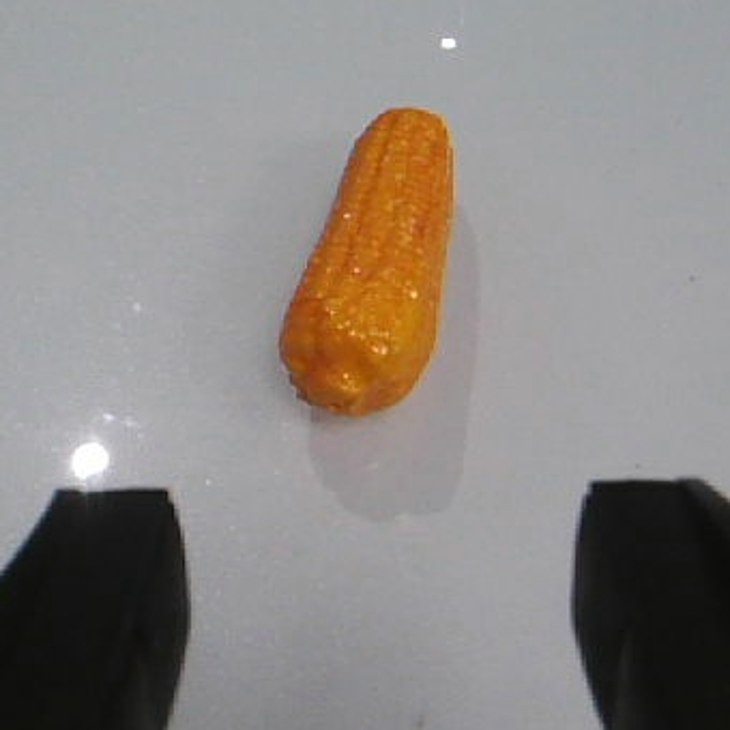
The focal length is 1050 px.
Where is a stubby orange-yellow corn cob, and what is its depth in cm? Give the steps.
Location: (357, 336)
Edge pixels: (321, 238), (441, 285)
Apparent size = √((441 − 321)² + (285 − 238)²) = 129 px
Actual size ≈ 4.1 cm
Depth = focal length × actual size ÷ apparent size = 1050 × 4.1 ÷ 129 = 33.4 cm
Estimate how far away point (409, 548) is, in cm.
31.1
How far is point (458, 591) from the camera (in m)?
0.303
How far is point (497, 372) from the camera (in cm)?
35.3
